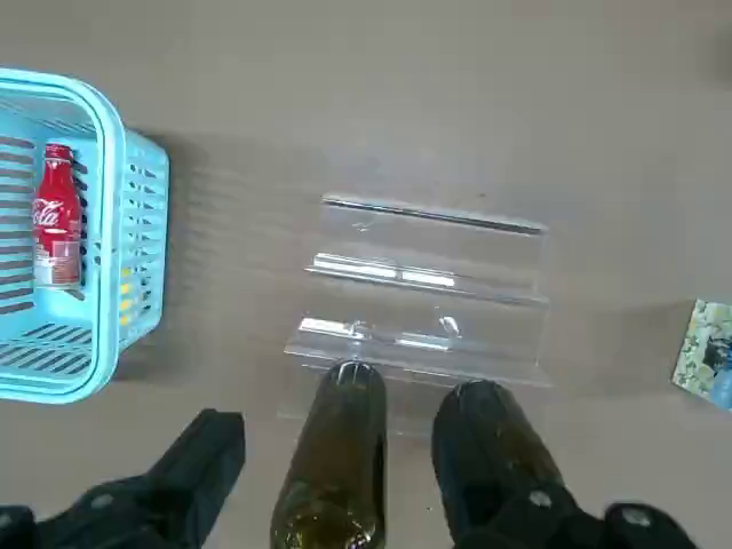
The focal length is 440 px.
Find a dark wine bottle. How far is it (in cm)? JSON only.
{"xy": [328, 508], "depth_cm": 25.6}
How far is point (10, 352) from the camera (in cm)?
51.1
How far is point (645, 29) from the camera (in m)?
0.54
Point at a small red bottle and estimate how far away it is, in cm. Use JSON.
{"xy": [57, 206], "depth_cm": 55.3}
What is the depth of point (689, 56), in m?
0.54
